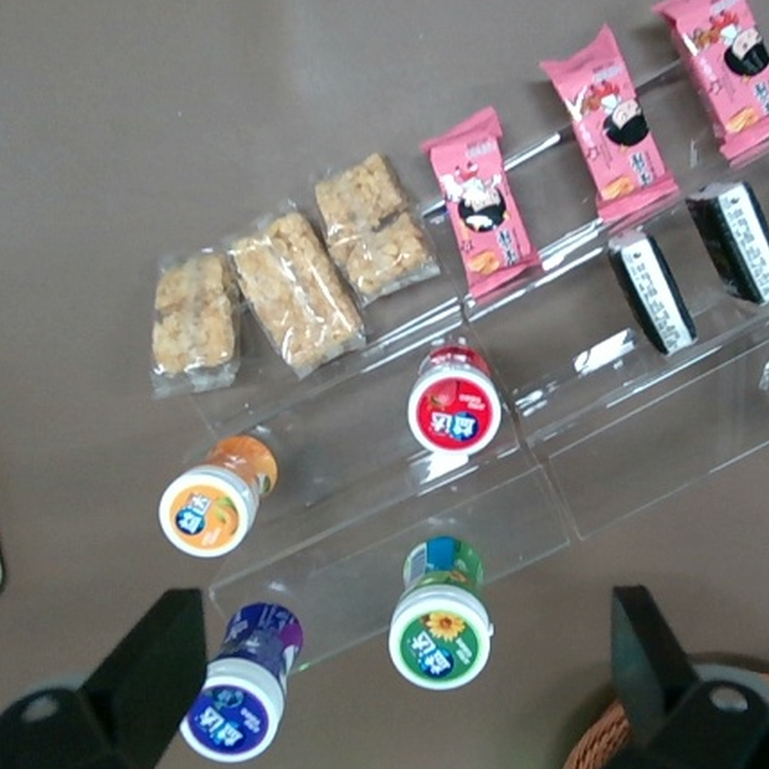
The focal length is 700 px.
Where would you grab the blue-lidded bottle at x=238, y=685, its right or left side, to pull it out toward the nearest side edge of the image?
left

Would an arrow drawn from the gripper pointing toward the blue-lidded bottle at x=238, y=685 aim to the left or right?
left

Cropping slivers off the image's upper edge, which object is lost sooner, the blue-lidded bottle at x=238, y=685 or the orange-lidded bottle at x=213, y=496?
the orange-lidded bottle

